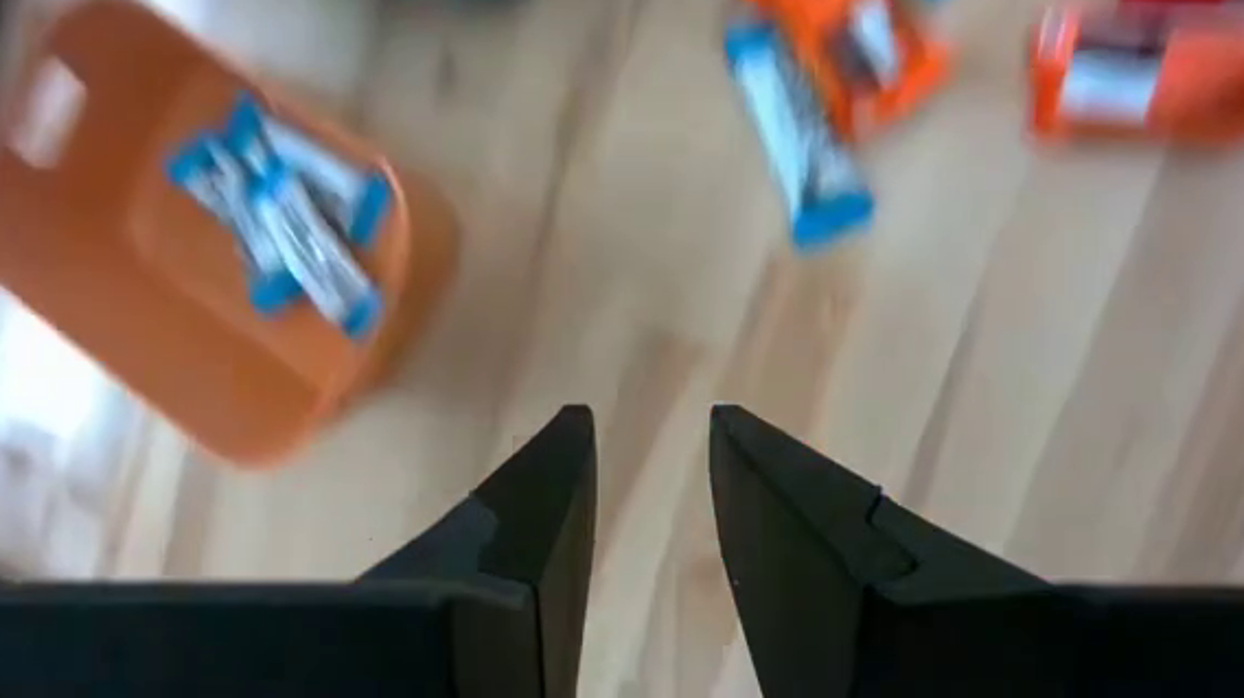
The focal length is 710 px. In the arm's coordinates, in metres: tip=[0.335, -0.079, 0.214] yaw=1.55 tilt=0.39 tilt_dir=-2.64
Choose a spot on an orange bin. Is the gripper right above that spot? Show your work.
Orange bin: at (79, 226)
Going straight down, the gripper lands at: (711, 348)
Error right in the picture ≈ -0.315 m
Error up in the picture ≈ 0.060 m
Picture right, in the arm's axes = (cos(yaw), sin(yaw)) = (cos(1.55), sin(1.55)) = (0.021, 1.000)
Picture up, in the arm's axes = (-sin(yaw), cos(yaw)) = (-1.000, 0.021)
Move = error right × picture right + error up × picture up = -0.315 × (0.021, 1.000) + 0.060 × (-1.000, 0.021) = (-0.067, -0.314) m
Goal = tip + move = (0.335, -0.079) + (-0.067, -0.314) = (0.268, -0.393) m
Distance to move = √((-0.067)² + (-0.314)²) = 0.321 m
Lined up (within 0.02 m)? 0.321 ≥ 0.02, so no
